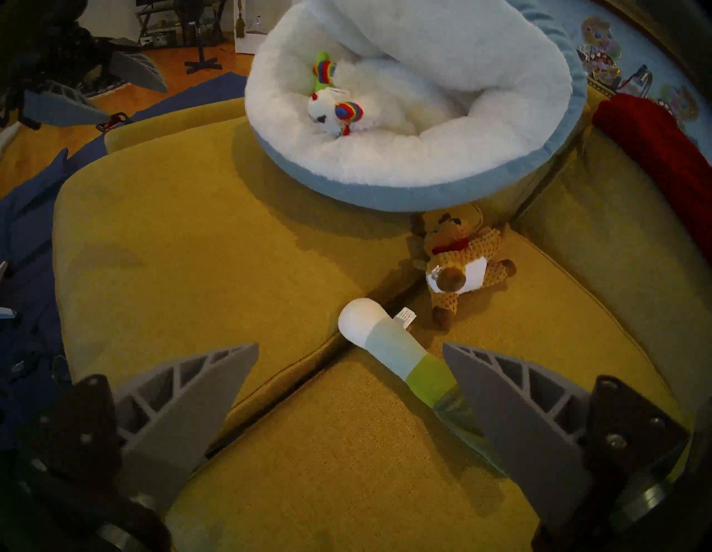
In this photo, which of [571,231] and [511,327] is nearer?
[511,327]

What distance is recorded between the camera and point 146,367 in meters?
0.253

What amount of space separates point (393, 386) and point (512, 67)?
1.169 ft

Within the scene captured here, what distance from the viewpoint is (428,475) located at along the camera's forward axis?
9.45 inches

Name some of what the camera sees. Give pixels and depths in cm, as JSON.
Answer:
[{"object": "striped tube toy", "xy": [400, 362], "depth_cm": 27.6}, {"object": "dog bed", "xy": [385, 180], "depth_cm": 30.2}]

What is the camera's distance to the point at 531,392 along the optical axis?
7.2cm

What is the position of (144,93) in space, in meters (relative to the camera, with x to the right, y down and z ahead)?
(-1.856, -1.611, 2.001)

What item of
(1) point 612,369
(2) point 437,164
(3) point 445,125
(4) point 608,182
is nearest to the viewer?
(2) point 437,164

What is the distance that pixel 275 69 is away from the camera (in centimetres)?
41.7

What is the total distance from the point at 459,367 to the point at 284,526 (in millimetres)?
242

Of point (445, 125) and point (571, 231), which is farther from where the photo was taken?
point (571, 231)

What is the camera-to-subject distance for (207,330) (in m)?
0.285

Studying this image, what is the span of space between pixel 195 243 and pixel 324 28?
45.0 cm

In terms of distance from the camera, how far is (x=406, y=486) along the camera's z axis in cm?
23.3

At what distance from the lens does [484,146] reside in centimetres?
27.2

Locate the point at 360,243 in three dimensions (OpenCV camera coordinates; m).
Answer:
(0.013, -0.043, 0.392)

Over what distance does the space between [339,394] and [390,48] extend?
45.5 centimetres

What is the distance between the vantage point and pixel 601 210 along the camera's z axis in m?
0.412
